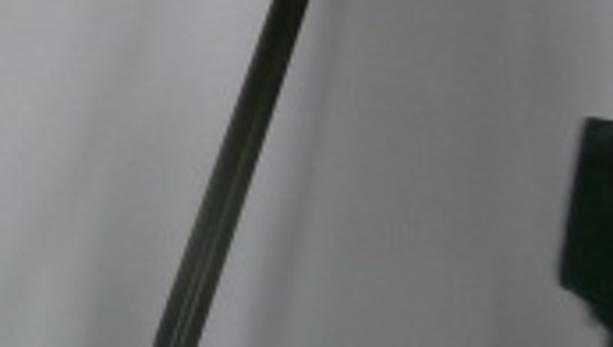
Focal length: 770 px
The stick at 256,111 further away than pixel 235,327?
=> nope
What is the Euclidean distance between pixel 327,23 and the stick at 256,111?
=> It comes to 76 mm.
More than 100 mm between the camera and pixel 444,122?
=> yep
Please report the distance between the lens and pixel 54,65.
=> Approximately 173 mm.
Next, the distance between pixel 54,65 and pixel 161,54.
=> ~25 mm
